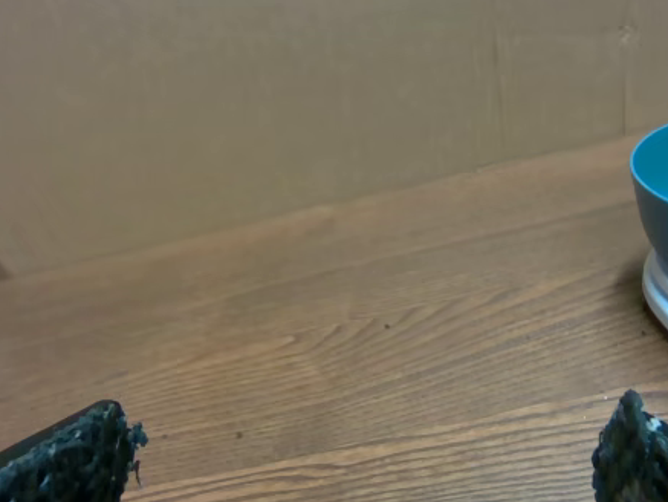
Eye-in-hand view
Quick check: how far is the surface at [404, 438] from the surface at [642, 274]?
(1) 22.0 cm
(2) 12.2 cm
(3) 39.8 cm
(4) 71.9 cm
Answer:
(1)
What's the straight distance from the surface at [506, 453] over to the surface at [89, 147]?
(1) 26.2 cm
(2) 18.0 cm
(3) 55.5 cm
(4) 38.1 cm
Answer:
(3)
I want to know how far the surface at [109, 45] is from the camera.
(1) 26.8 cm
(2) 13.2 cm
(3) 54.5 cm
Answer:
(3)
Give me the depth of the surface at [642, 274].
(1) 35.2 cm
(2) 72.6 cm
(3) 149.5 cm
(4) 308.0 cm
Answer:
(1)
